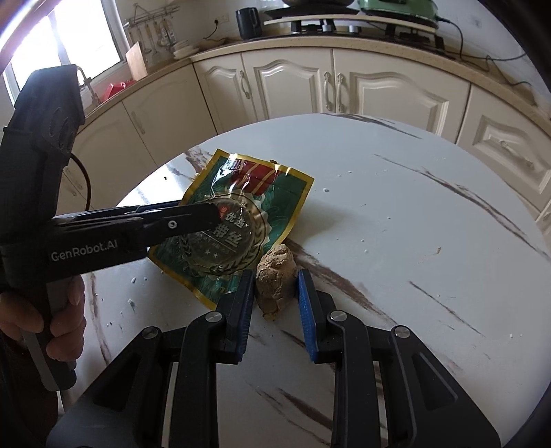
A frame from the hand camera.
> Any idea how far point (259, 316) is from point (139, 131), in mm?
Around 1117 mm.
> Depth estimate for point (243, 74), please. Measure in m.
Maybe 0.75 m.
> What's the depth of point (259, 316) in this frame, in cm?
I'd estimate 12 cm.
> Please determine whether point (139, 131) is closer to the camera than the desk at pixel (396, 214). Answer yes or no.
No.
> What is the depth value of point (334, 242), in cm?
I'd say 14 cm.
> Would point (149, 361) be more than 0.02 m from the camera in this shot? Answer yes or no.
Yes.
